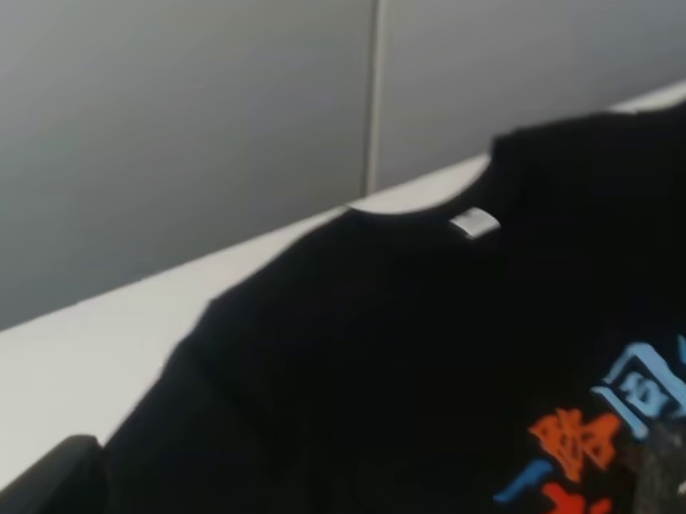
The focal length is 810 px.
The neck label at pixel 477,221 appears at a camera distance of 570 millimeters.
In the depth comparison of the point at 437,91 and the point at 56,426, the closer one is the point at 56,426.
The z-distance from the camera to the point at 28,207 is 616 millimeters.
